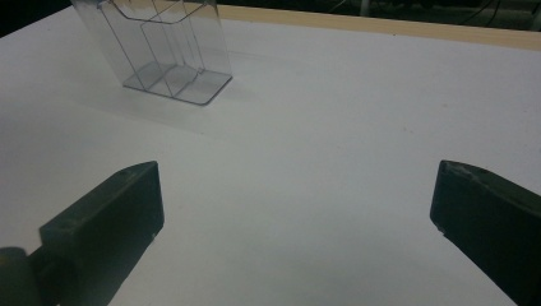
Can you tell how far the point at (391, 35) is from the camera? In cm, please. 34.0 cm
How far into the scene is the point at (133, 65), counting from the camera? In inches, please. 11.3 in
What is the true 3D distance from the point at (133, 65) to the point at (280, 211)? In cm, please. 22.0 cm
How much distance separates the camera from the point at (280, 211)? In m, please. 0.195 m
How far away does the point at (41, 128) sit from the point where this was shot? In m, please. 0.289 m
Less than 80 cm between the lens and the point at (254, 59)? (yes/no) Yes
